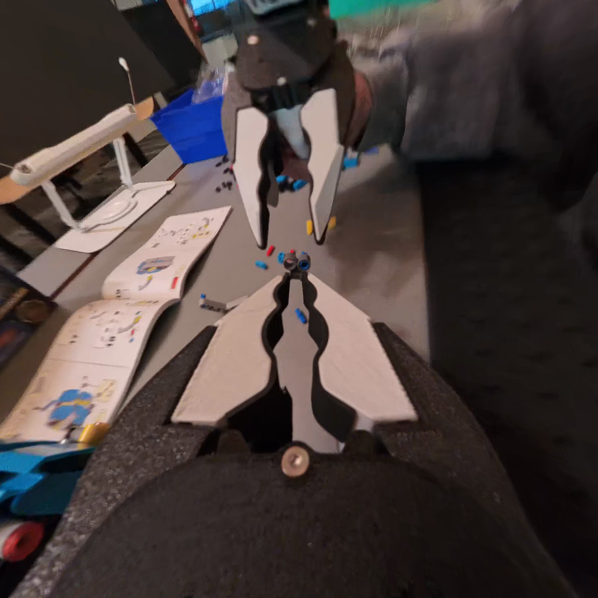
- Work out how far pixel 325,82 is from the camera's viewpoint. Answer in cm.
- 17.1 cm
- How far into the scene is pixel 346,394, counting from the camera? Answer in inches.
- 2.7 in
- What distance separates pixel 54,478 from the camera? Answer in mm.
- 88 mm
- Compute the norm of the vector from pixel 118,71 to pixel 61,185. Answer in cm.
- 228.9 cm
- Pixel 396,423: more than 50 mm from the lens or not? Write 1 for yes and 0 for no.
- 1
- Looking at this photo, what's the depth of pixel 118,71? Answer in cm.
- 41.7 cm
